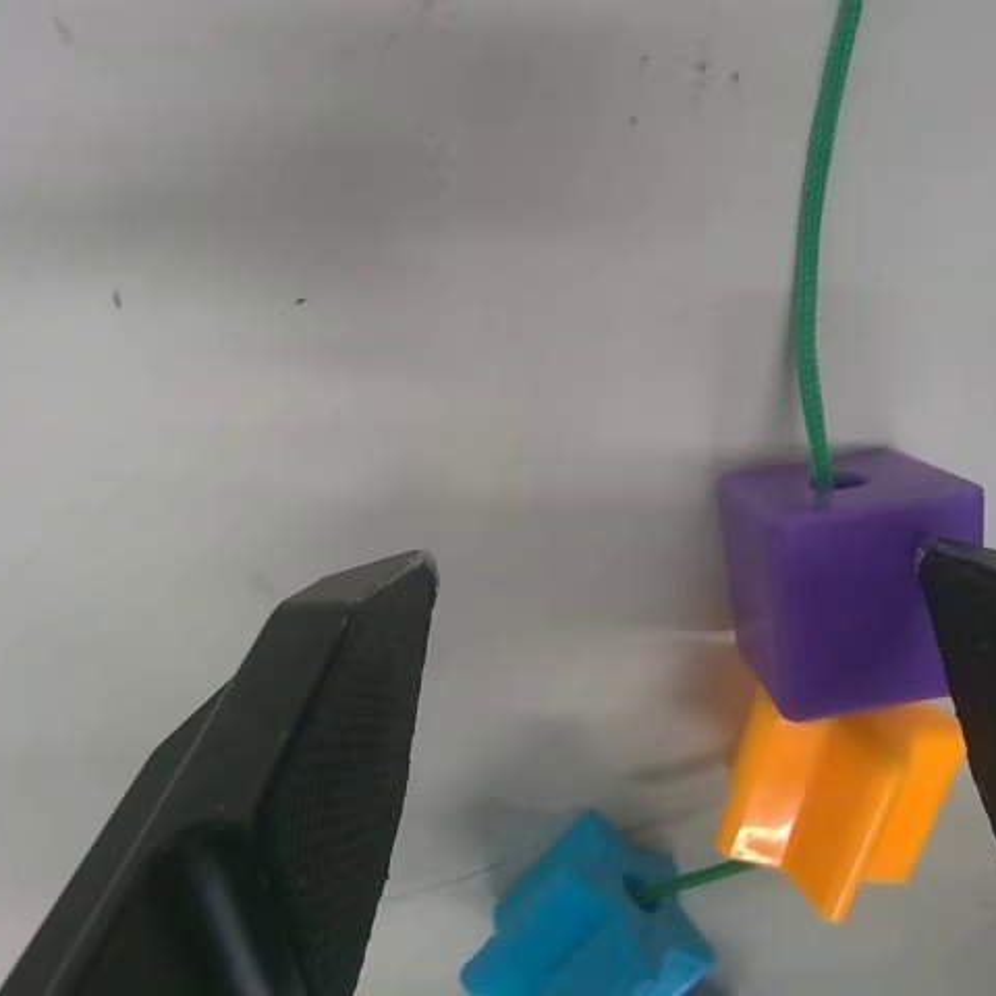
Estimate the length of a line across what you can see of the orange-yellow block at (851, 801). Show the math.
True size: about 2.9 cm
Edges: (738, 759), (930, 831)
Apparent size = sqrt((930 - 738)^2 + (831 - 759)^2) = 205 px
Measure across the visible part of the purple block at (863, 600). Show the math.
True size: about 3.5 cm
Edges: (844, 459), (878, 705)
Apparent size = sqrt((878 - 844)^2 + (705 - 459)^2) = 248 px
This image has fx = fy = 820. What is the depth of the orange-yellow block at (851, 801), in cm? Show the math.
Distance from the camera = focal length * true size / apparent size = 820 * 2.9 / 205 = 11.6 cm
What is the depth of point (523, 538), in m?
0.131
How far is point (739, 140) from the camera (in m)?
0.114
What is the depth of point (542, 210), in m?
0.115
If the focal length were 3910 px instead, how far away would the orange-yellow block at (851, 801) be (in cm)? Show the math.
Distance from the camera = focal length * true size / apparent size = 3910 * 2.9 / 205 = 55.3 cm
